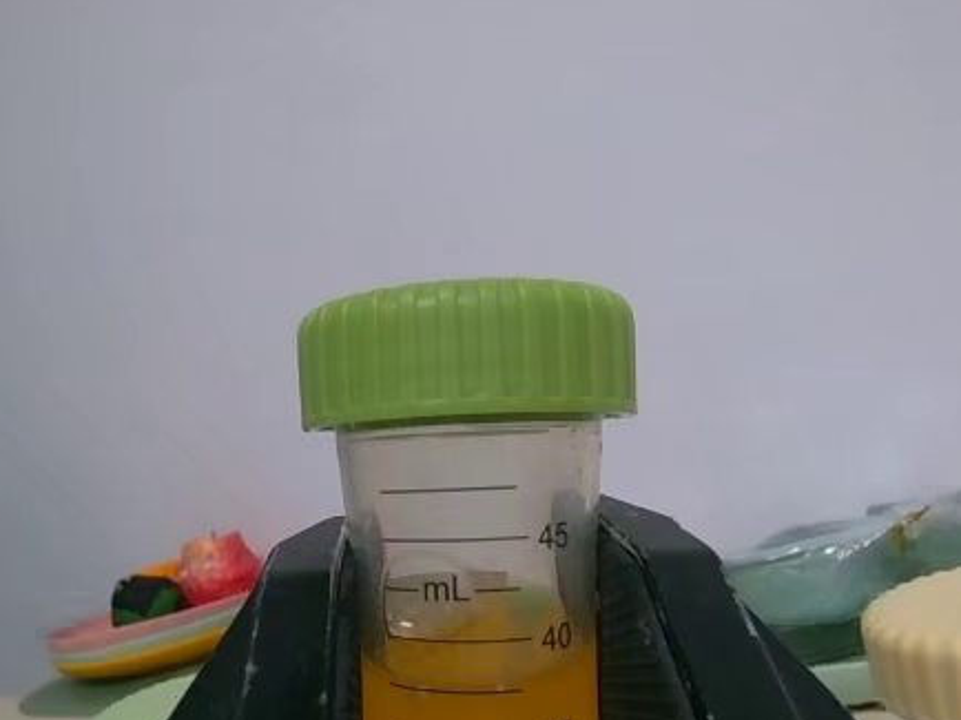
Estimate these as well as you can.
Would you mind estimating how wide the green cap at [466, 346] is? 1.2 cm.
